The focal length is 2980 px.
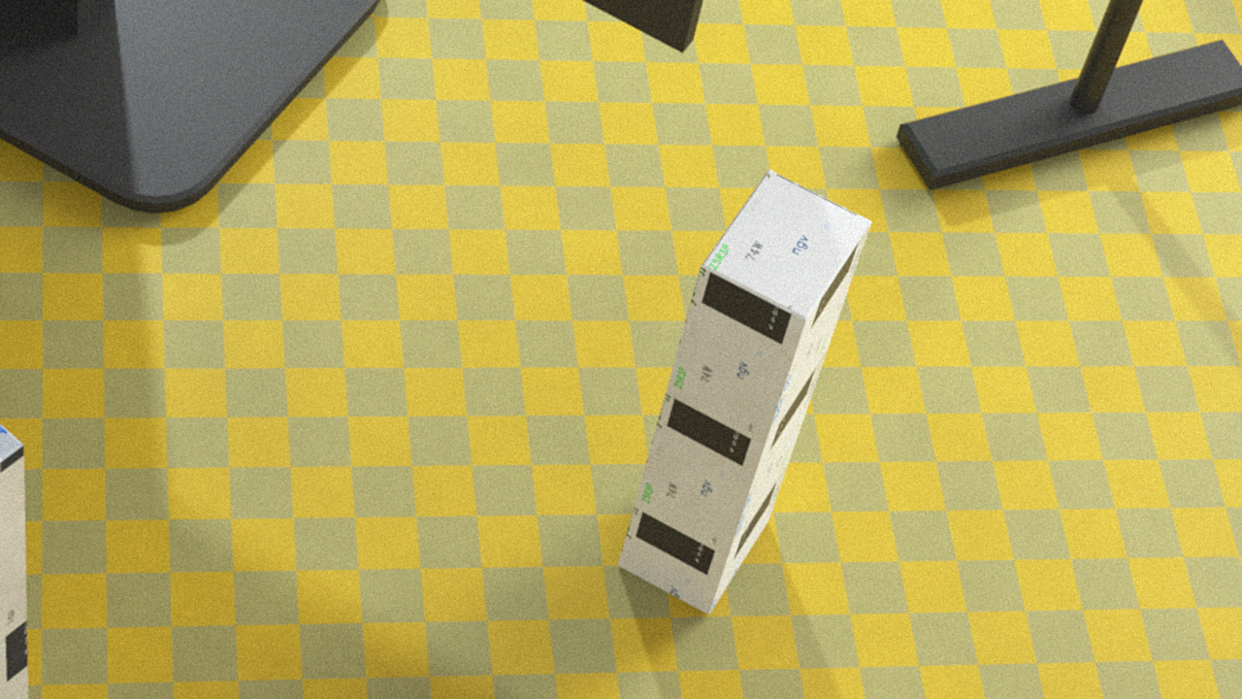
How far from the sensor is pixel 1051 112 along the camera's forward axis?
1235mm

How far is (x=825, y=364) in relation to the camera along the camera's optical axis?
1.154 metres

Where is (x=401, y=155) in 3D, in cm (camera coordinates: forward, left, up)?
(118.4, 8.7, 7.7)

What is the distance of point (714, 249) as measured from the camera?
3.107 feet

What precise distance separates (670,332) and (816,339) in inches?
6.97

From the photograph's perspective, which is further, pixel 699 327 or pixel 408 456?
pixel 408 456

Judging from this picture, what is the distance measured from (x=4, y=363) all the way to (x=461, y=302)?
174mm

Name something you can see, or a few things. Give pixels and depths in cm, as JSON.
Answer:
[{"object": "box", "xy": [740, 387], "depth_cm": 97.6}]

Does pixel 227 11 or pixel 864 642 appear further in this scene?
pixel 227 11

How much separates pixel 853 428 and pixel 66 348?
298mm

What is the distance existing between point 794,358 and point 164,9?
37.0 cm

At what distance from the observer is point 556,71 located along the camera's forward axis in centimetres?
122.3

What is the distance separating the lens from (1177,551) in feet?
3.694

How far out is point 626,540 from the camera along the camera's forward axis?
3.509 ft

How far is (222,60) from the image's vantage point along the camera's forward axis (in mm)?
1187

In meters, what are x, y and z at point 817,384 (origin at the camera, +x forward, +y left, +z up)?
(1.147, -0.076, -0.014)

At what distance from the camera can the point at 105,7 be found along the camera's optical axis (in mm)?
1191

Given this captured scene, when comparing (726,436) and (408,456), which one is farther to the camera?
(408,456)
